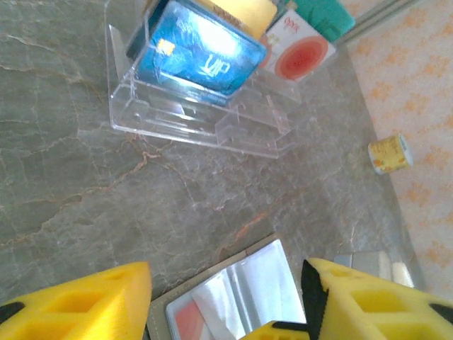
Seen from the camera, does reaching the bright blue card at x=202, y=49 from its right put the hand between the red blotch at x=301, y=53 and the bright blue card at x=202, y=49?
Yes.
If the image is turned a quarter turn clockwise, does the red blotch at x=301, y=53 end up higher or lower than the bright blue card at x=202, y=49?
Lower.
